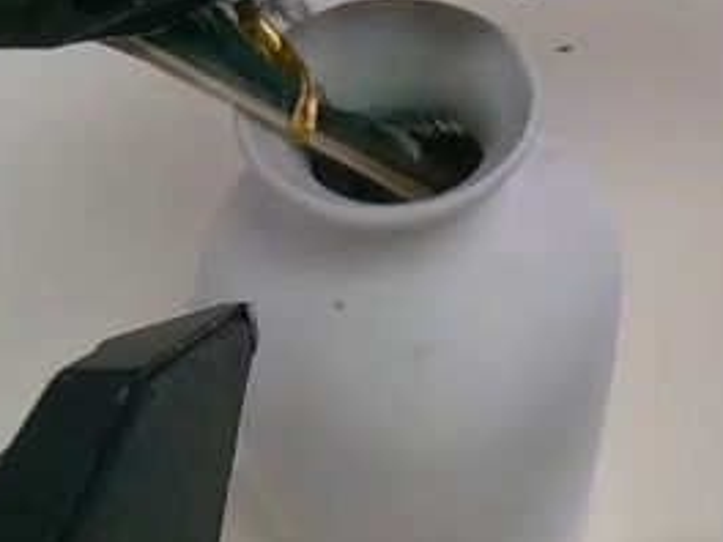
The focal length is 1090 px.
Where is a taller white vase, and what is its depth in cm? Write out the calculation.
Location: (436, 335)
Edges: (203, 288), (614, 349)
Apparent size = sqrt((614 - 203)**2 + (349 - 288)**2) = 416 px
Actual size ~ 7.1 cm
Distance = focal length * actual size / apparent size = 1090 * 7.1 / 416 = 18.6 cm
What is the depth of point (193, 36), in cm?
12.9
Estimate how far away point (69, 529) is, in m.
0.064
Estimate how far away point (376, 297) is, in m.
0.165
